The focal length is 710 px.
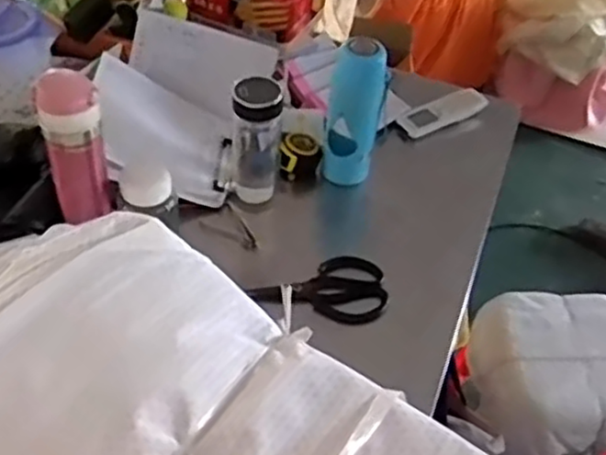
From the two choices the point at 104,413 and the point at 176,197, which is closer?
the point at 104,413

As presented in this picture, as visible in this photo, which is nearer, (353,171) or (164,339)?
(164,339)

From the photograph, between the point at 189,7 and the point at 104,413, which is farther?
the point at 189,7

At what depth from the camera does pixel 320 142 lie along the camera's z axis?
1055 millimetres

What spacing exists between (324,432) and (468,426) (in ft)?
2.11

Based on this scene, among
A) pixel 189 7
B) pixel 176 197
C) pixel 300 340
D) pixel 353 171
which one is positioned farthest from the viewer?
pixel 189 7

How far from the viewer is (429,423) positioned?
603 mm

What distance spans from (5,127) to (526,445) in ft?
3.14

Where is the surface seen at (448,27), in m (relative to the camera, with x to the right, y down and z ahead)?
(0.462, -0.634, 2.264)

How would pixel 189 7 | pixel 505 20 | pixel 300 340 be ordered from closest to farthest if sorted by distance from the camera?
pixel 300 340, pixel 189 7, pixel 505 20

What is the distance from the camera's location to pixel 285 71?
3.696ft

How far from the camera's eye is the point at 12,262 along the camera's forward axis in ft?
2.20

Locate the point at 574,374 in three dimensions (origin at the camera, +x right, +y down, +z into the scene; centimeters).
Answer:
(48.0, 26.0, 124.7)

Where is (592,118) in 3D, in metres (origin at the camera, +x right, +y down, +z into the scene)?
(0.995, -0.375, 2.440)

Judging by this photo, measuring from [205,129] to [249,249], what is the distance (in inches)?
8.15

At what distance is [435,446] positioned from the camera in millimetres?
583

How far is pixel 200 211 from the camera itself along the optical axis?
0.96 meters

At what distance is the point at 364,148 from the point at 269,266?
0.22 meters

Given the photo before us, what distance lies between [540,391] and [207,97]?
75.0 centimetres

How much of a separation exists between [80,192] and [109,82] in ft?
0.61

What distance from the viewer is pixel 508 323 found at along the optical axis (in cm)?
130.6

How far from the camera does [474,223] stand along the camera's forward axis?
117.7 centimetres

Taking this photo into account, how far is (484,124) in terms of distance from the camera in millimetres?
1204
